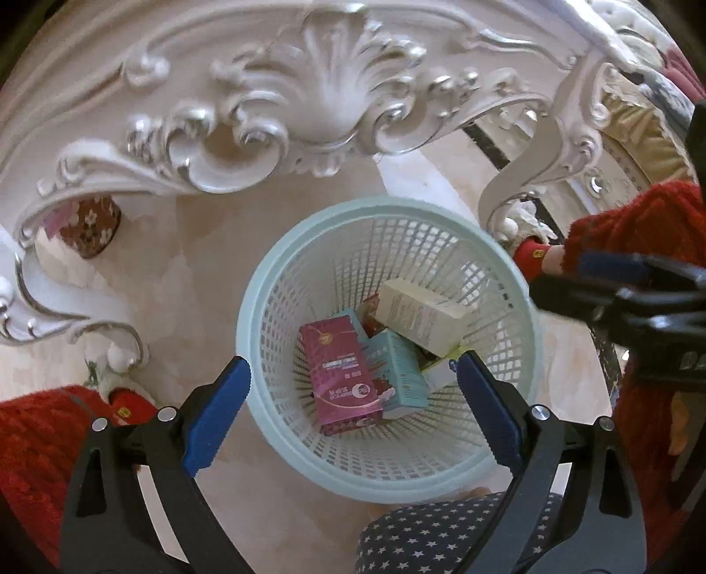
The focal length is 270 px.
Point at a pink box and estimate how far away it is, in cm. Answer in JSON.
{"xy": [347, 399], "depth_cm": 23.4}
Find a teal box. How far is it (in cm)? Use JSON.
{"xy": [391, 357], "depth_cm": 26.5}
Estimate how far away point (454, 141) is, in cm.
67.0
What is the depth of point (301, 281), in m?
0.26
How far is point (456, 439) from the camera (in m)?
0.21
